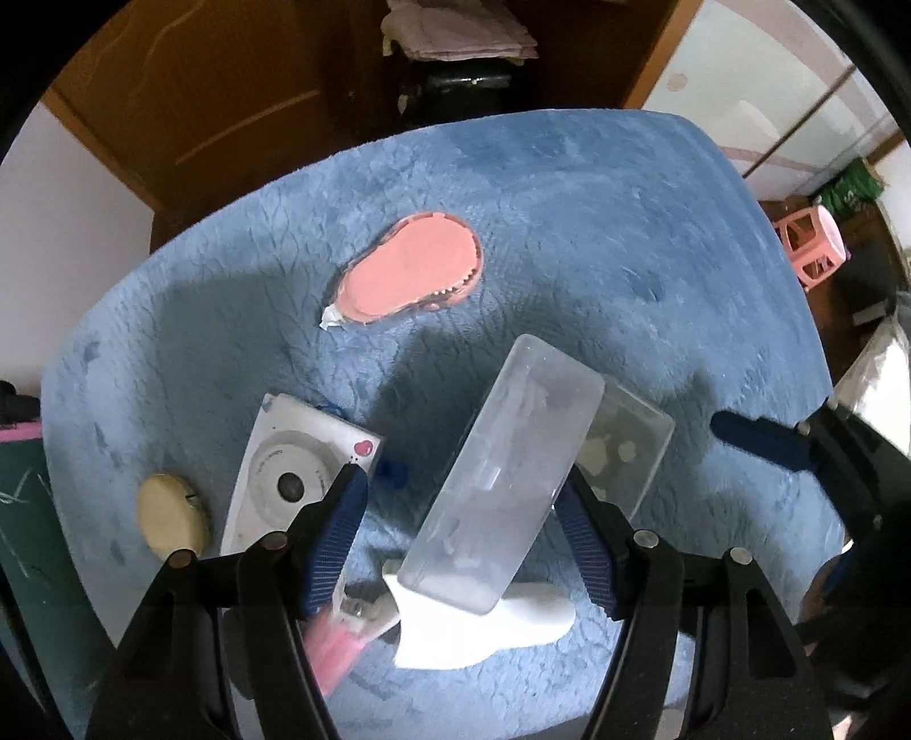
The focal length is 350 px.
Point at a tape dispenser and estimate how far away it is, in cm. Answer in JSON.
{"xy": [410, 274], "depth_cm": 15.0}
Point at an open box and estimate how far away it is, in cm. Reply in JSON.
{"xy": [624, 450], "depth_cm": 15.5}
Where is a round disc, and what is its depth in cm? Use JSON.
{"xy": [171, 516], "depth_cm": 12.9}
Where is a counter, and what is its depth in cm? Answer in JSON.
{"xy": [627, 239], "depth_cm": 17.2}
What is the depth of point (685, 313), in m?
0.168
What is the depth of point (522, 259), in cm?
16.7
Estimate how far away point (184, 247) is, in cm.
16.2
